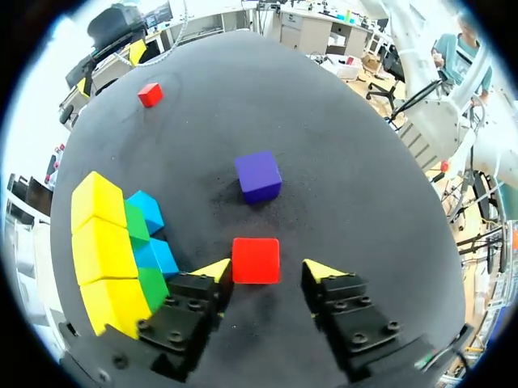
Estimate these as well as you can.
What gripper opening do I need for the red cube at 256,259?
=> 3.1 cm or so.
Report the depth value at the purple cube at 259,177.
=> Looks like 12.5 cm.
Please tell me the depth of the red cube at 256,259 as seen from the camera.
=> 10.4 cm.
